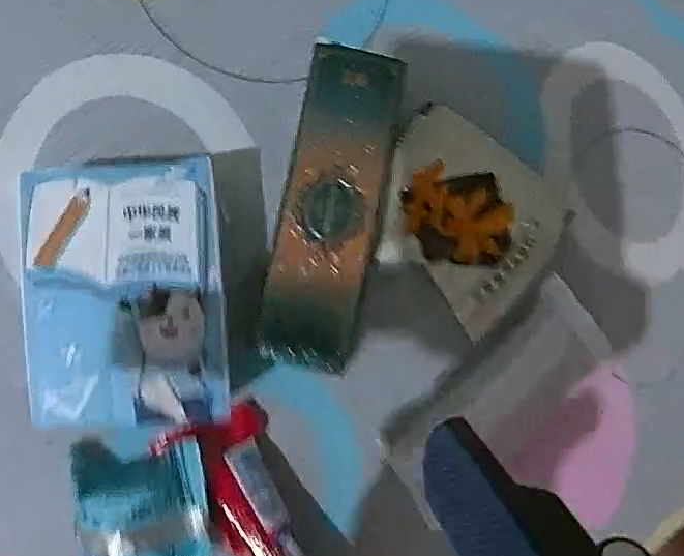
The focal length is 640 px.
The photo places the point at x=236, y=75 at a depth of 0.234 metres.
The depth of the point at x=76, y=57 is 0.219 metres.
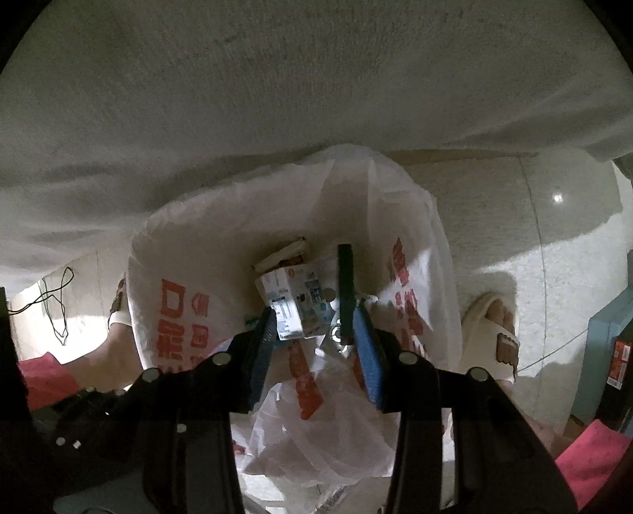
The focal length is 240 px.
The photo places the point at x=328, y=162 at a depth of 0.129 metres.
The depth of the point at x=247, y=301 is 0.305 metres.
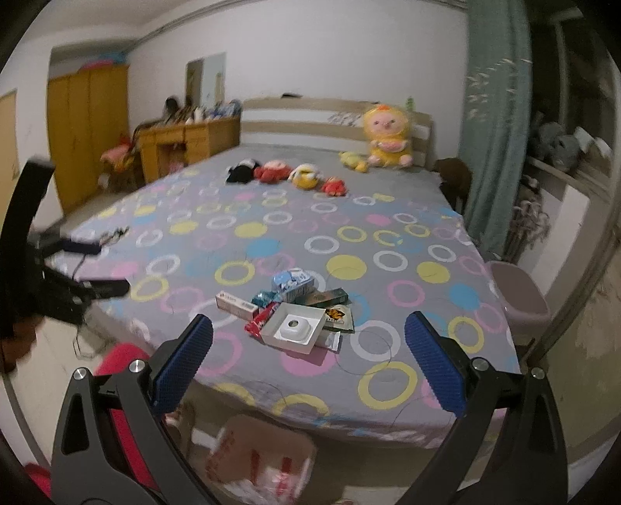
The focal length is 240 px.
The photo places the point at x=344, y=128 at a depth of 1.891 metres.
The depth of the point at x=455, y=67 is 1.300 metres.
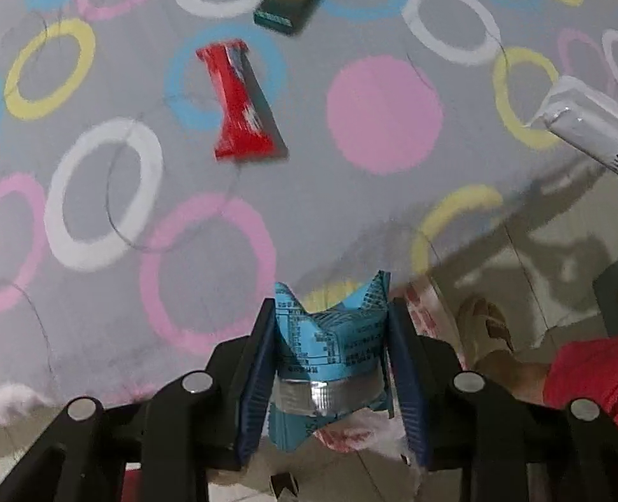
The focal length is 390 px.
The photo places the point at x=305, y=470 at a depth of 0.669 metres.
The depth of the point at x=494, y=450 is 0.059 metres.
